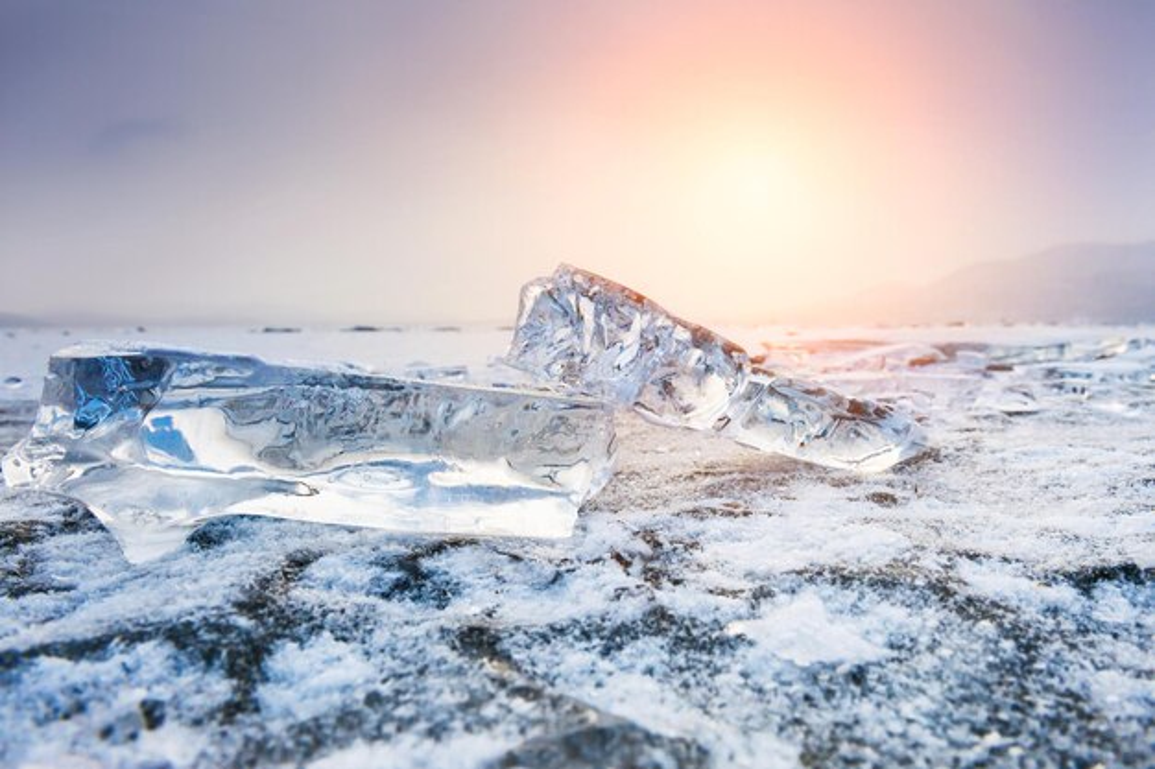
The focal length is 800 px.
If you measured the clear ice chunk located at [694, 377] with a tape, what would you get along its longest side, in centimeters?
around 35.0 centimetres
